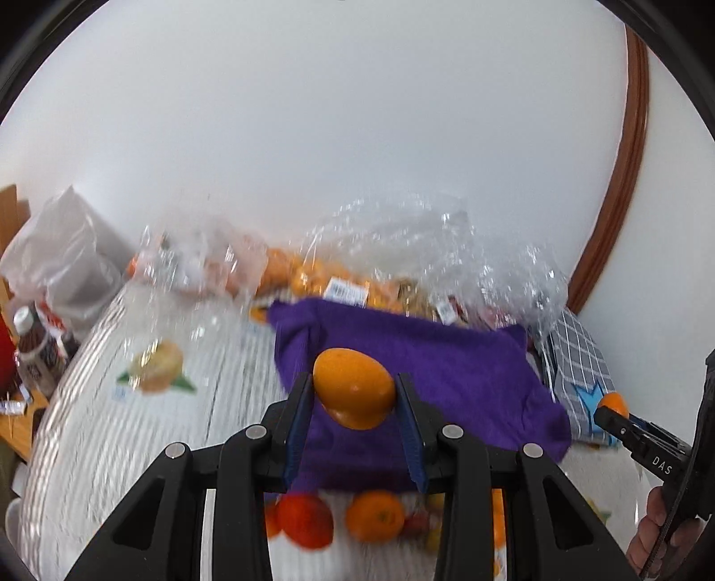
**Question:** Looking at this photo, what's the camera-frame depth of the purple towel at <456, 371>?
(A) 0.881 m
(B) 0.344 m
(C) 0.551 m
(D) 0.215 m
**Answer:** B

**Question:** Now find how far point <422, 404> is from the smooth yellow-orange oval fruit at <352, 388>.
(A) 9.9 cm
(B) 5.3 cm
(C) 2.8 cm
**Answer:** C

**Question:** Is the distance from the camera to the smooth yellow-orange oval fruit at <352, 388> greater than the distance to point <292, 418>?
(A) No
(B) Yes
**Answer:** B

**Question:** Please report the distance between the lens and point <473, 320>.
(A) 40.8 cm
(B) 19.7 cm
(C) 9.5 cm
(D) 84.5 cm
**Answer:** A

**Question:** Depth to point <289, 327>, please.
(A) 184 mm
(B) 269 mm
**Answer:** B

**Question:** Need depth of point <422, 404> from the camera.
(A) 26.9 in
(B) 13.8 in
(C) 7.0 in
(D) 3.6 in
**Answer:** D

